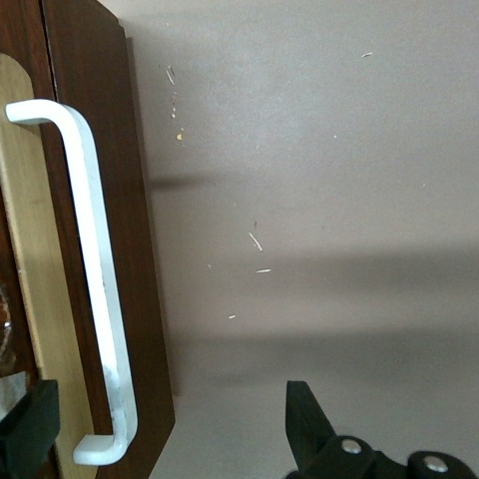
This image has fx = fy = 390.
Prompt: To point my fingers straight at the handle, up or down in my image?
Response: Down.

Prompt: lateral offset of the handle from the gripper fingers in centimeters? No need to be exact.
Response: Something like 4 cm to the left.

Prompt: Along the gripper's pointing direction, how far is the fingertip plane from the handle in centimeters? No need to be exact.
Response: The handle: 1 cm.

